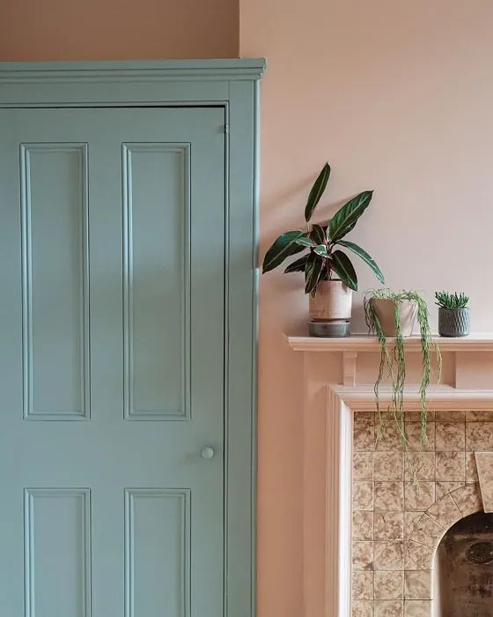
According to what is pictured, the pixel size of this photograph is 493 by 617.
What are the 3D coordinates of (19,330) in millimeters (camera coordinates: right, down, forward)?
(-731, 70, 1735)

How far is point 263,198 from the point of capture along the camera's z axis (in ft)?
5.62

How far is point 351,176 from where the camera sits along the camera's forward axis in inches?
67.1

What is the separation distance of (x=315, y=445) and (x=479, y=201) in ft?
3.04

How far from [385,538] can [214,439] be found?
2.04 ft

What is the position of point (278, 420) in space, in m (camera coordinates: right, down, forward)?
(0.10, 0.36, 1.73)

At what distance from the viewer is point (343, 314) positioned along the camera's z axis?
161cm

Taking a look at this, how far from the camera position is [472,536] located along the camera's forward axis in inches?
71.4

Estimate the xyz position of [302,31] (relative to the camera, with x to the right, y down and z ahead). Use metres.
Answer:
(0.18, -0.87, 1.69)

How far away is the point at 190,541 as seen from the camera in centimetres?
173

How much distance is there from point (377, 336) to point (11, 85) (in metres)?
1.38

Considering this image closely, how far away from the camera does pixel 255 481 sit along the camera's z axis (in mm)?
1716

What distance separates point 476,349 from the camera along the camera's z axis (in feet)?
5.11

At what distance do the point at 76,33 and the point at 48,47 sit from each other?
0.11 metres

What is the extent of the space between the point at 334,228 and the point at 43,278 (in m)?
0.94

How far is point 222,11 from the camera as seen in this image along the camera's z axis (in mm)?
1966

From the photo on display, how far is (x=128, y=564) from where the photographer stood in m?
1.73

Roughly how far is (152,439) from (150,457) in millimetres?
60
